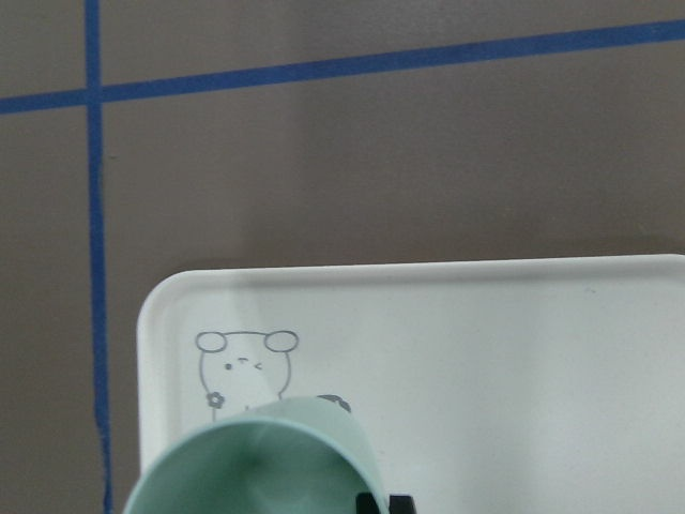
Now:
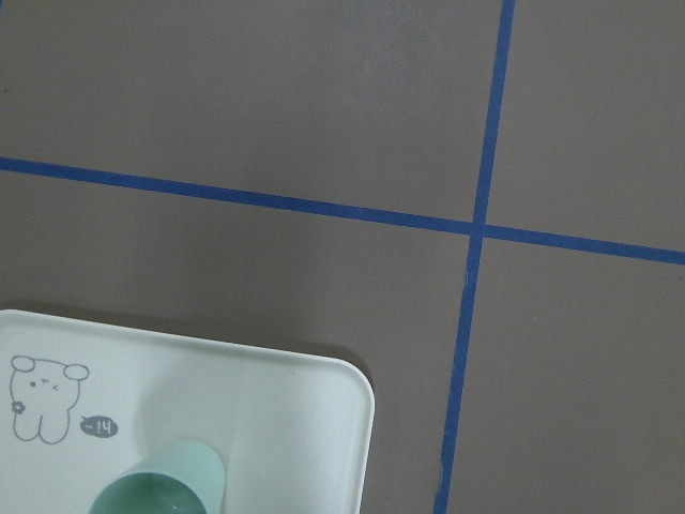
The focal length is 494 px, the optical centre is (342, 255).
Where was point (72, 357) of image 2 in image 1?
[271, 322]
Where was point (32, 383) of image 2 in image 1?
[227, 366]
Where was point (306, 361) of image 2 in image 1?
[615, 268]
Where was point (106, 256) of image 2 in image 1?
[289, 177]
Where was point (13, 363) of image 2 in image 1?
[198, 343]
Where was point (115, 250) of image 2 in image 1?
[299, 165]
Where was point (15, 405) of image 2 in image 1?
[211, 397]
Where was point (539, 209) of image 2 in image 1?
out of view
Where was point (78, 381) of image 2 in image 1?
[286, 353]
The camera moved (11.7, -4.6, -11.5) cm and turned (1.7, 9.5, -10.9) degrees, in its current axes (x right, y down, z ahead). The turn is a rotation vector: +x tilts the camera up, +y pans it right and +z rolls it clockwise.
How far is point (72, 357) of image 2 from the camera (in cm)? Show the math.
Match in image 1: (271, 322)
Lens distortion: small
With the camera's turn undone = (271, 322) rotated by (-1.7, -9.5, 10.9) degrees = (171, 317)
Parallax in x = 171 - 72 = 99 px
Pixels from centre = 171 - 342 = -171 px
Depth = (focal length × move right - pixels from centre × move ahead) / parallax = (494 × 11.7 - (-171) × (-11.5)) / 99 = (5779.8 - 1966.5) / 99 = 3813.3 / 99 = 38.5 cm
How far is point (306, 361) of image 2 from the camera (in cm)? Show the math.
Match in image 1: (615, 268)
Lens distortion: small
With the camera's turn undone = (615, 268) rotated by (-1.7, -9.5, 10.9) degrees = (509, 322)
Parallax in x = 509 - 306 = 203 px
Pixels from centre = 509 - 342 = 167 px
Depth = (focal length × move right - pixels from centre × move ahead) / parallax = (494 × 11.7 - 167 × (-11.5)) / 203 = (5779.8 - (-1920.5)) / 203 = 7700.3 / 203 = 37.9 cm
